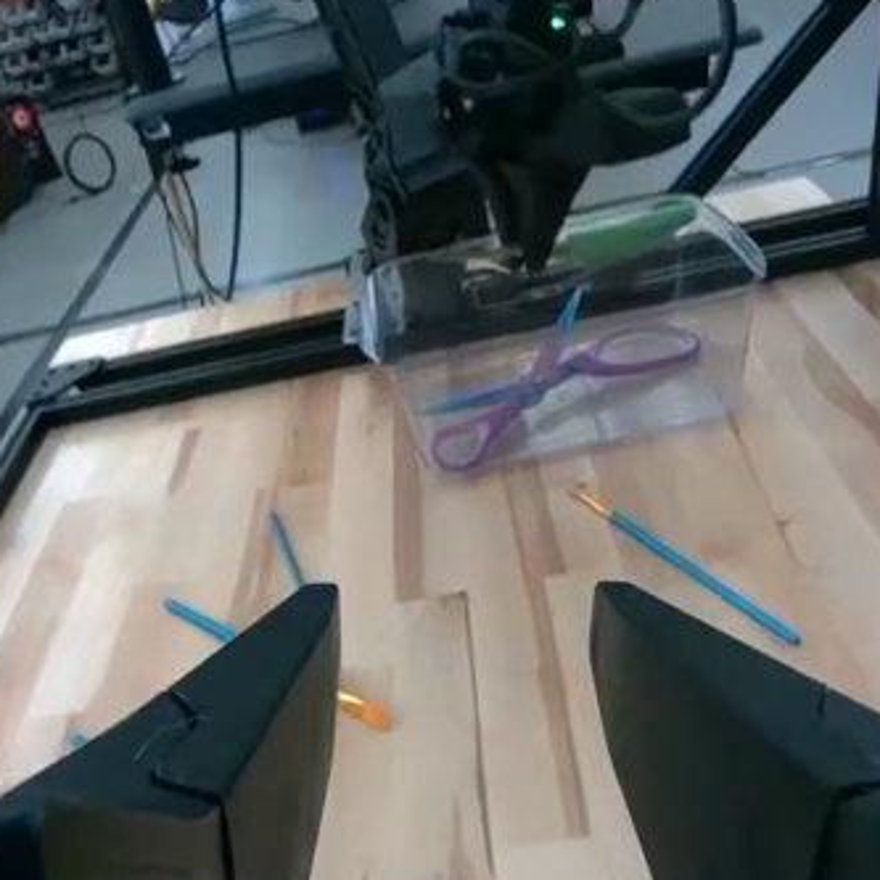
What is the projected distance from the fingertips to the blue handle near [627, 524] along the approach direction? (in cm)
36.4
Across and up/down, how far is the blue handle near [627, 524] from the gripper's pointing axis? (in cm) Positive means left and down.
[-12.7, 14.8]
